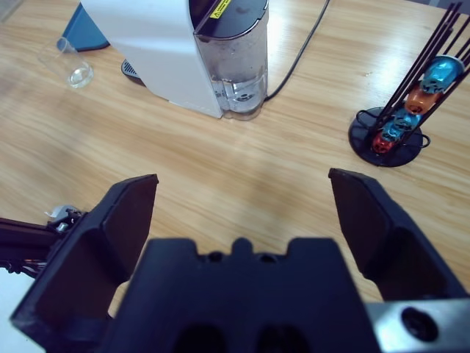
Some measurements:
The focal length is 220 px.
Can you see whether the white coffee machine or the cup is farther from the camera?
cup
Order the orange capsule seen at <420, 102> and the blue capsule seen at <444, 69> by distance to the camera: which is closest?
blue capsule
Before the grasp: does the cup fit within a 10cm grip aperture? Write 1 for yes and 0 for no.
1
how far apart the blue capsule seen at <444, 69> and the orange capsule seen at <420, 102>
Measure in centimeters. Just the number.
3.8
